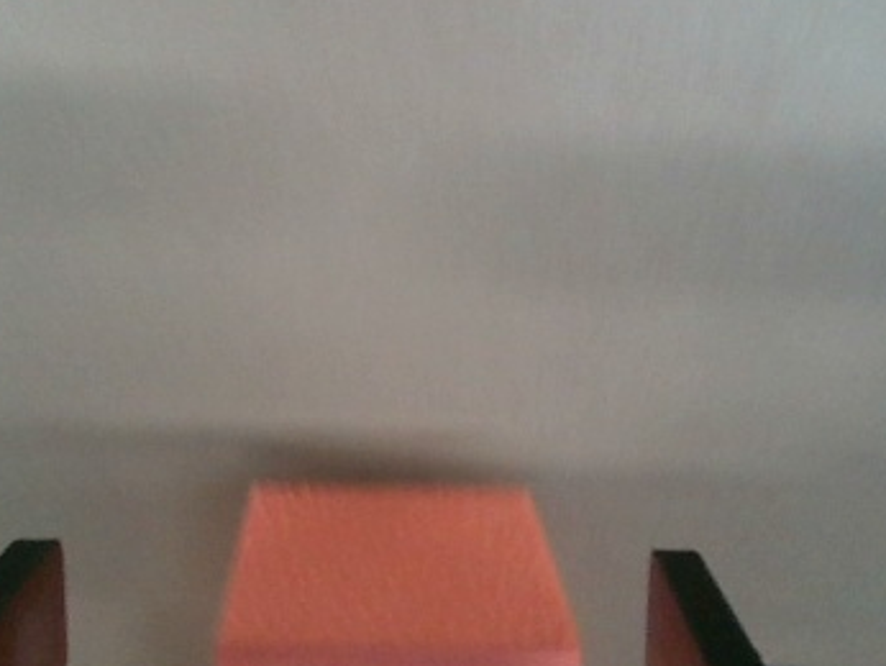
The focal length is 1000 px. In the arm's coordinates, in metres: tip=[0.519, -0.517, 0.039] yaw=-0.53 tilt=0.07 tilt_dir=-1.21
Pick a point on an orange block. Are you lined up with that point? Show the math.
Orange block: at (400, 649)
Where the gripper would land: (358, 599)
Offset right in the image ≈ 0.006 m
Offset up in the image ≈ -0.001 m
Image right, in the arm's axes = (cos(yaw), sin(yaw)) = (cos(-0.53), sin(-0.53)) = (0.863, -0.506)
Image up, in the arm's axes = (-sin(yaw), cos(yaw)) = (0.506, 0.863)
Move = offset right × image right + offset up × image up = 0.006 × (0.863, -0.506) + (-0.001) × (0.506, 0.863) = (0.005, -0.004) m
Target = tip + move = (0.519, -0.517) + (0.005, -0.004) = (0.524, -0.521) m
Length of the move = √(0.005² + (-0.004)²) = 0.006 m
Lined up (within 0.02 m)? 0.006 < 0.02, so yes
